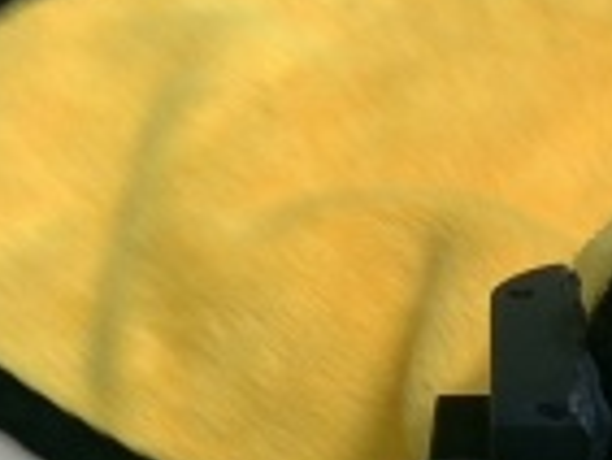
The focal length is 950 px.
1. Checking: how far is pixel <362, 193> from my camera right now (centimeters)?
approx. 23.9 cm
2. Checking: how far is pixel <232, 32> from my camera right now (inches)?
approx. 11.1 in
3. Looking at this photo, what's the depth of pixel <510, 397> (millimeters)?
approx. 79 mm
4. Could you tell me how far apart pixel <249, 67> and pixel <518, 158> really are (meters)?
approx. 0.078 m
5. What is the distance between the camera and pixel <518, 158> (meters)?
approx. 0.251 m
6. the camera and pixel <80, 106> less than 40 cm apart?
yes
